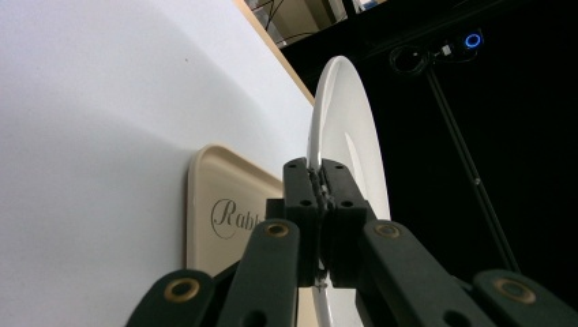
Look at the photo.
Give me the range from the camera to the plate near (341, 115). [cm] Approximately 23.1 cm.
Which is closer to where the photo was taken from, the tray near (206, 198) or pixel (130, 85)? Pixel (130, 85).
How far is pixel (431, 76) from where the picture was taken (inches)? Approximately 52.6 in.
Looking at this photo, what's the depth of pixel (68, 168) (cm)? Approximately 13.0 cm.
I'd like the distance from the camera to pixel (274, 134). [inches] Approximately 14.6 in.
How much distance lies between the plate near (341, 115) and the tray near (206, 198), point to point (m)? Approximately 0.119 m.
